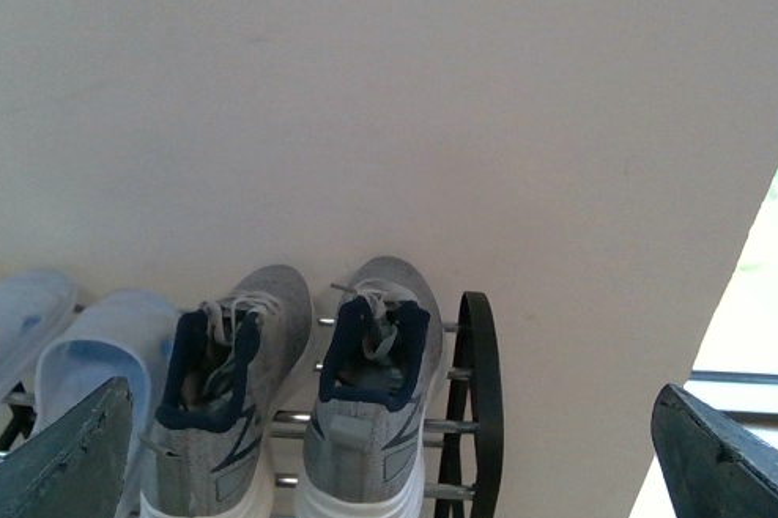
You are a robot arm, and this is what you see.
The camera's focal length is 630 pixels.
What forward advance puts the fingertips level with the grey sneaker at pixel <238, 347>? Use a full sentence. The remaining forward travel before the fingers are even with the grey sneaker at pixel <238, 347> is 23.7 centimeters.
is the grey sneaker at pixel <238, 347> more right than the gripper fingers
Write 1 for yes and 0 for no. 0
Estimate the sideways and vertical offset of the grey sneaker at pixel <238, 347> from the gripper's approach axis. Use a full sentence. The alignment correction needed for the grey sneaker at pixel <238, 347> in gripper coordinates is 7.4 centimeters left and 17.5 centimeters down.
